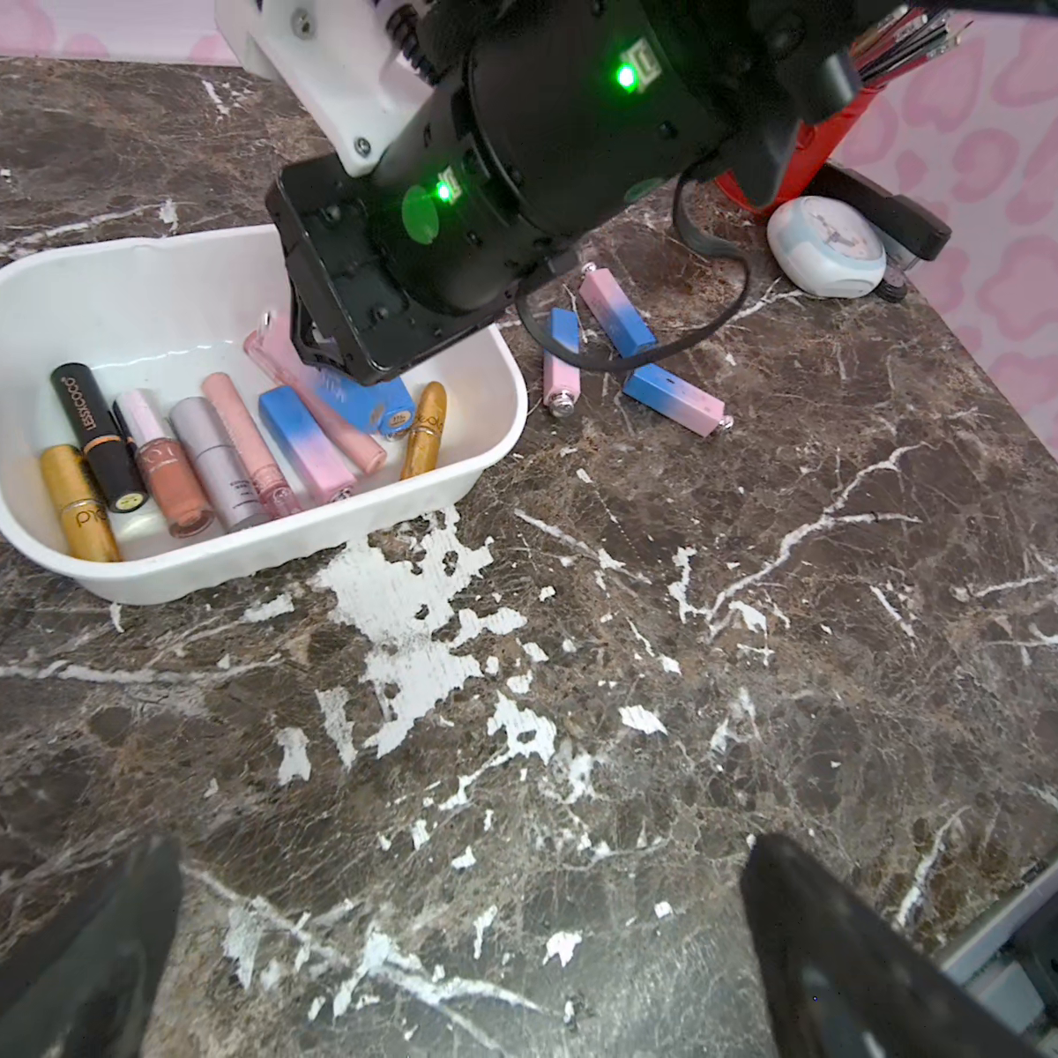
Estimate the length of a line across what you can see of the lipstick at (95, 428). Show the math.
Real size ≈ 8.3 cm
Edge pixels: (67, 363), (131, 511)
Size in pixels = √((131 - 67)² + (511 - 363)²) = 161 px
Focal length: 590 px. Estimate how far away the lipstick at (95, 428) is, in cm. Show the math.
Distance from the camera = focal length × real size / size in pixels = 590 × 8.3 / 161 = 30.4 cm
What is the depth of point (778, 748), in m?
0.338
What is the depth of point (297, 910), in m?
0.248
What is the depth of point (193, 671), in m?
0.278
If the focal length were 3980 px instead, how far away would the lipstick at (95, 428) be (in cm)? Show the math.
Distance from the camera = focal length × real size / size in pixels = 3980 × 8.3 / 161 = 205.2 cm
